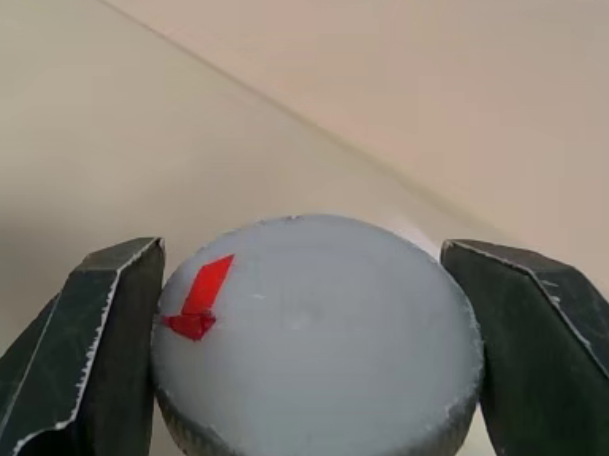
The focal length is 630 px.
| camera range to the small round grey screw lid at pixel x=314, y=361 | 8 centimeters |
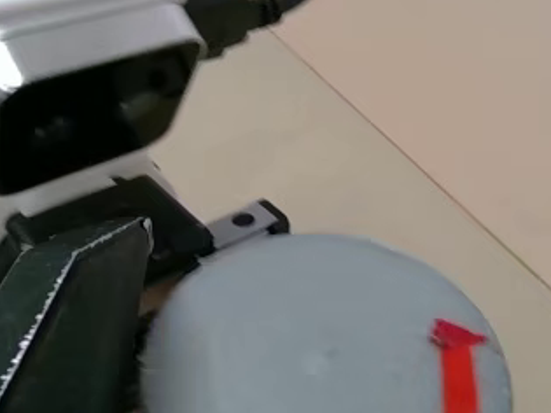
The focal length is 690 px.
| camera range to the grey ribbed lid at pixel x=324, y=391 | 8 centimeters |
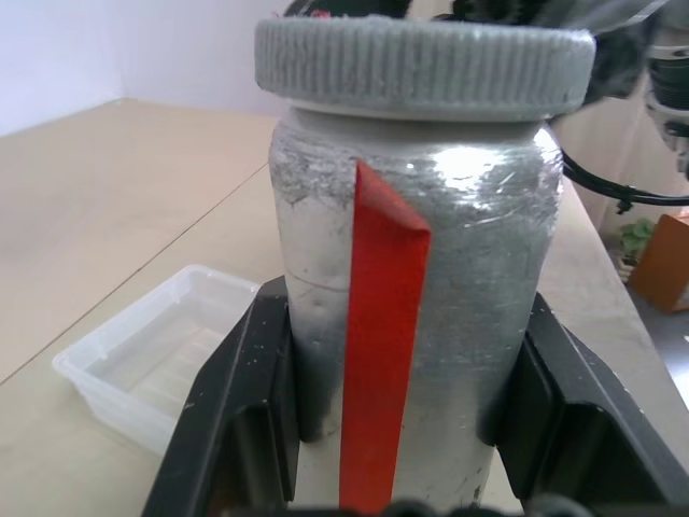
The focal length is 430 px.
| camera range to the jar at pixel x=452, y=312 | 6 centimeters |
